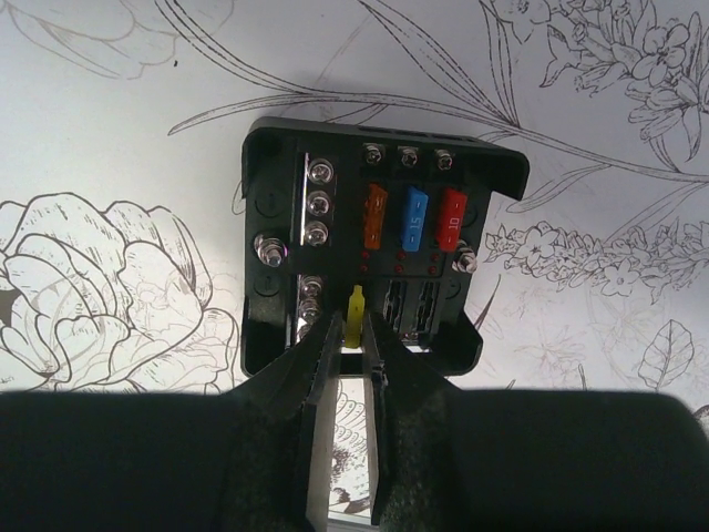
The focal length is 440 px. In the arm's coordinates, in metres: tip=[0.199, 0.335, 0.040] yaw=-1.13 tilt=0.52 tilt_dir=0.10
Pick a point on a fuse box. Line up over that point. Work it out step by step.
Fuse box: at (366, 216)
Going straight down, the gripper lands at: (340, 318)
Gap right in the picture: about 0.009 m
Gap up in the picture: about 0.036 m
Picture right, in the arm's axes = (cos(yaw), sin(yaw)) = (cos(-1.13), sin(-1.13)) = (0.427, -0.904)
Picture up, in the arm's axes = (-sin(yaw), cos(yaw)) = (0.904, 0.427)
Move = gap right * picture right + gap up * picture up = 0.009 * (0.427, -0.904) + 0.036 * (0.904, 0.427) = (0.036, 0.007) m
New position = tip + move = (0.199, 0.335) + (0.036, 0.007) = (0.235, 0.342) m
Distance to move = sqrt(0.036^2 + 0.007^2) = 0.037 m
Lined up already (within 0.02 m)? 0.037 >= 0.02, so no
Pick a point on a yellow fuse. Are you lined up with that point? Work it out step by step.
Yellow fuse: at (356, 310)
Going straight down, the gripper lands at: (340, 318)
Gap right in the picture: about 0.005 m
Gap up in the picture: about 0.002 m
Picture right, in the arm's axes = (cos(yaw), sin(yaw)) = (cos(-1.13), sin(-1.13)) = (0.427, -0.904)
Picture up, in the arm's axes = (-sin(yaw), cos(yaw)) = (0.904, 0.427)
Move = gap right * picture right + gap up * picture up = 0.005 * (0.427, -0.904) + 0.002 * (0.904, 0.427) = (0.004, -0.004) m
New position = tip + move = (0.199, 0.335) + (0.004, -0.004) = (0.203, 0.331) m
Distance to move = sqrt(0.004^2 + (-0.004)^2) = 0.006 m
Lined up (within 0.02 m)? 0.006 < 0.02, so yes
